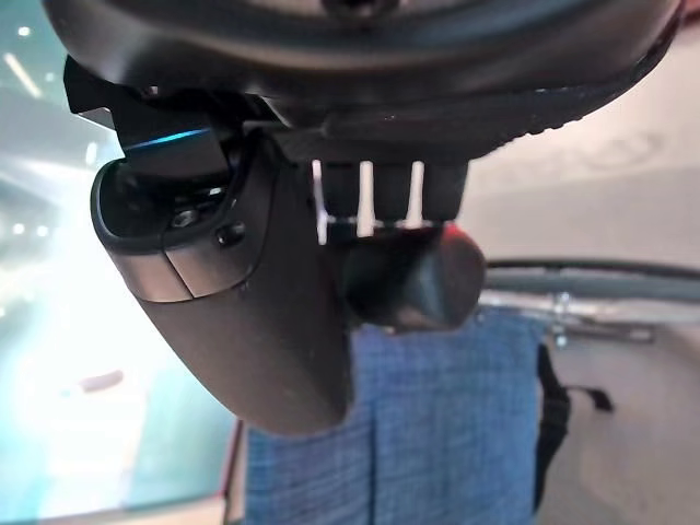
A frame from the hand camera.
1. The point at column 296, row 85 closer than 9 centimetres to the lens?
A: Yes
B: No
A
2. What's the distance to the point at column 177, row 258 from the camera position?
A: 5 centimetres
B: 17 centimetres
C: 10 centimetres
A
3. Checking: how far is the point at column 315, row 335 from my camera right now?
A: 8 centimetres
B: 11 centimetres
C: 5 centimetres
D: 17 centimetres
A
